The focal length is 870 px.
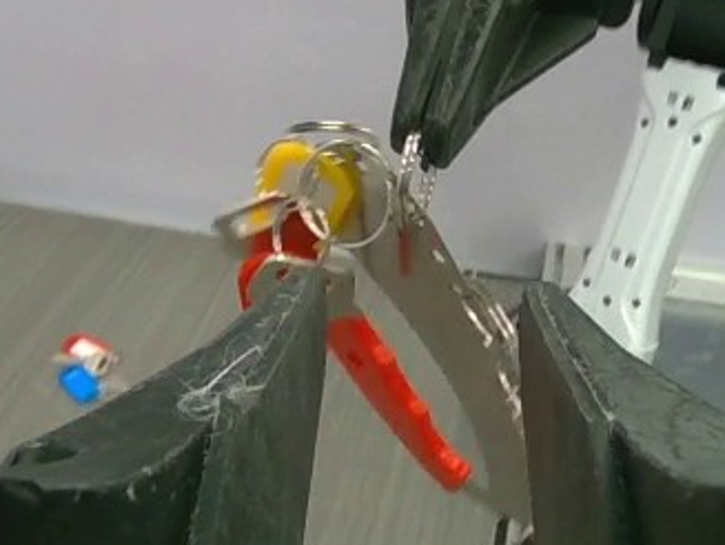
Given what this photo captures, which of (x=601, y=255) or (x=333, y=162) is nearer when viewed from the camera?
(x=333, y=162)

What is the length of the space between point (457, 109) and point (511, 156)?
0.693 meters

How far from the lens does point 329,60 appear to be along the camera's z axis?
32.57 inches

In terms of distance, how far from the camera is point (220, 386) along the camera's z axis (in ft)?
0.314

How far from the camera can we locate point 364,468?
0.679 meters

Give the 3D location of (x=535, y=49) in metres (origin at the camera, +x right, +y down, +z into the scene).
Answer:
(0.043, -0.055, 0.208)

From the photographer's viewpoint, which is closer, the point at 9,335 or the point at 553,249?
the point at 9,335

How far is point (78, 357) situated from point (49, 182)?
0.311 metres

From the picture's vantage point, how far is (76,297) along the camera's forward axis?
83.9 cm

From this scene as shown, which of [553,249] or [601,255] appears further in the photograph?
[553,249]

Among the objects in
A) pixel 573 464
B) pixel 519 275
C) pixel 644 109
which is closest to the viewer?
pixel 573 464

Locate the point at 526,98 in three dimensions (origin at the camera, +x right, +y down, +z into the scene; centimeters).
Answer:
(15.6, -16.6, 80.7)

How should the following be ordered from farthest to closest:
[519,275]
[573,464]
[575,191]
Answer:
[519,275] → [575,191] → [573,464]

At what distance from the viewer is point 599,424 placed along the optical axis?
8.3 cm

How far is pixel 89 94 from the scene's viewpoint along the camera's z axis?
0.918 metres

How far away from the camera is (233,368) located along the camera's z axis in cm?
10.1

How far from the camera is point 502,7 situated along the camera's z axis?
0.171m

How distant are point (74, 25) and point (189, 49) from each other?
0.122 metres

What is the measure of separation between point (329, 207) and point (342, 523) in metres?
0.500

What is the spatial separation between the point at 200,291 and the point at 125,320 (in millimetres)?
74

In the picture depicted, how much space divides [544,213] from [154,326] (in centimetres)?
39.4

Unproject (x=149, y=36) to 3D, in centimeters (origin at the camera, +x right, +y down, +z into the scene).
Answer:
(-21.0, -23.4, 85.9)

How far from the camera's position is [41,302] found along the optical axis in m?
0.837
